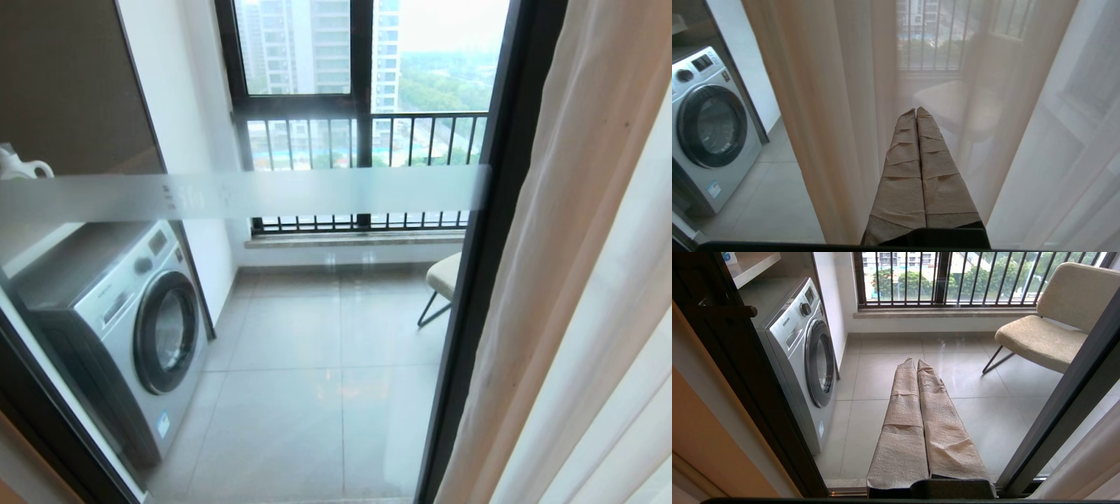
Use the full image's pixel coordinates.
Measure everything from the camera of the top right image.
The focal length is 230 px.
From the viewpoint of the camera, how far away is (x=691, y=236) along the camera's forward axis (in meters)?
1.094

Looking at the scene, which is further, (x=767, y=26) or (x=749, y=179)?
(x=749, y=179)

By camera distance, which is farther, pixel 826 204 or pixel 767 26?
pixel 826 204

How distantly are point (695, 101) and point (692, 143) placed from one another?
8.17 inches

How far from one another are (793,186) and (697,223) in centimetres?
48.2

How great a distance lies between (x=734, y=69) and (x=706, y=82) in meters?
0.243

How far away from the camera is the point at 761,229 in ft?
4.032

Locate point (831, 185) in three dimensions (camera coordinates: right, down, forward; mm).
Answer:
(-113, 105, 407)

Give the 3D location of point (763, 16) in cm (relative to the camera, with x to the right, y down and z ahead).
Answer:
(-13.9, -11.6, 24.0)

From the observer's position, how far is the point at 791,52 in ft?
0.869

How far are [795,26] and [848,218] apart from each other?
1.252 feet

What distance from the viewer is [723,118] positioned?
4.240ft

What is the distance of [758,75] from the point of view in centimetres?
163.4

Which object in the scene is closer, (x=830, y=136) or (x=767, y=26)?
(x=767, y=26)

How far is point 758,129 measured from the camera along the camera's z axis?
162.1 cm

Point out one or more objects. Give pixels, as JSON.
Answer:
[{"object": "sheer curtains", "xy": [840, 115]}]

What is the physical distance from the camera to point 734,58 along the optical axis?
1402 mm

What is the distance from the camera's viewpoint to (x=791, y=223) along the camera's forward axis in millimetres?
1246
